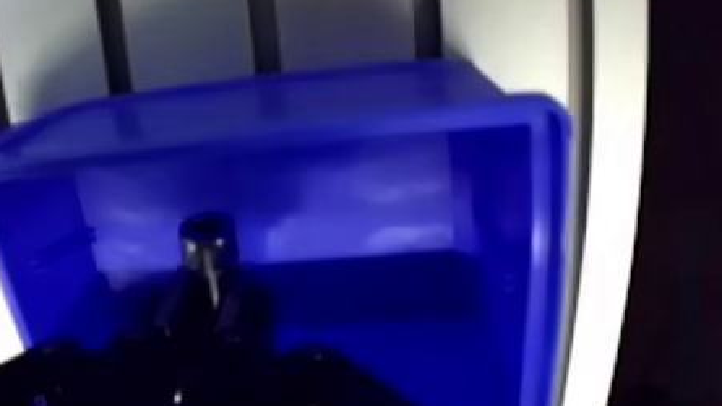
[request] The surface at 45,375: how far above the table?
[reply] 9.8 cm
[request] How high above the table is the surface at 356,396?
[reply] 10.0 cm
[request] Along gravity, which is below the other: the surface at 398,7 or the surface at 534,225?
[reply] the surface at 398,7
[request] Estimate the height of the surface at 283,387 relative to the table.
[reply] 9.2 cm
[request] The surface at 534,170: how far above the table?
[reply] 7.0 cm
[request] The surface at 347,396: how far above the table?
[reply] 10.0 cm
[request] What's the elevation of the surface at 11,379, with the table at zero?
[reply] 10.2 cm
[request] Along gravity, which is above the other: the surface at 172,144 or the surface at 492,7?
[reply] the surface at 172,144
